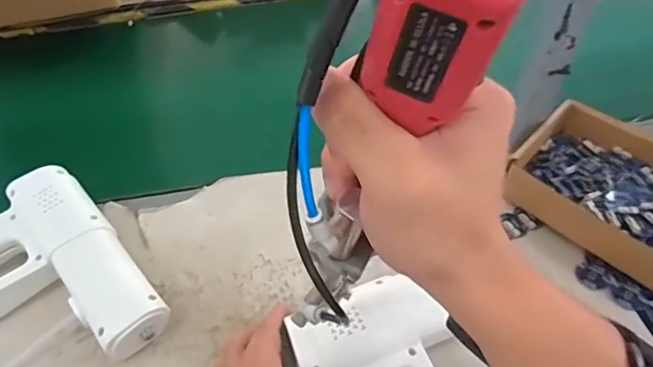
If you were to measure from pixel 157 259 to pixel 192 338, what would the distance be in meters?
0.092

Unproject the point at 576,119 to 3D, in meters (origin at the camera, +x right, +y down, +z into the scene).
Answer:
(0.278, -0.076, 0.619)

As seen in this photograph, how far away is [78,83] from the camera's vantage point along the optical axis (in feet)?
2.903

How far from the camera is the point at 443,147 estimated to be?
19.4cm

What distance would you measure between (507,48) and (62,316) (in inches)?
20.36

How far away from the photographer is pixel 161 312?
0.457 m

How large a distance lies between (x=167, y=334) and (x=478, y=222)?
0.362 m

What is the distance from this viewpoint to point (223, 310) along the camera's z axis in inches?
19.50

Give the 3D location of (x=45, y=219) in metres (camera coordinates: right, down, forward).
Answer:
(-0.277, 0.035, 0.477)

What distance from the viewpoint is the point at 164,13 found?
0.835 m

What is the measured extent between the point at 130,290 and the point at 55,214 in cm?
11.2

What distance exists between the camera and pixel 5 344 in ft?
1.542

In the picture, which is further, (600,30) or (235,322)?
(600,30)

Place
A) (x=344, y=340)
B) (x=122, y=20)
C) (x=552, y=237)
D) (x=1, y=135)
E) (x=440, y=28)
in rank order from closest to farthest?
1. (x=440, y=28)
2. (x=344, y=340)
3. (x=552, y=237)
4. (x=122, y=20)
5. (x=1, y=135)

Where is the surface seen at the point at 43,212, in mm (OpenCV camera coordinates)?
(-279, 29, 478)

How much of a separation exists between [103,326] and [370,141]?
13.56 inches

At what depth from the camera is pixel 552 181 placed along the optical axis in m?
0.570

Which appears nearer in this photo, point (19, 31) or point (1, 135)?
point (19, 31)

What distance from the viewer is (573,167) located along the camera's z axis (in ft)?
1.897

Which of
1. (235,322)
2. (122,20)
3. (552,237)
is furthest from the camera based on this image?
(122,20)

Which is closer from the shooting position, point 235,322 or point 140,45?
point 235,322

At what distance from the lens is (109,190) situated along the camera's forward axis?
39.20 inches

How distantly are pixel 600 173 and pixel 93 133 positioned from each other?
822 mm
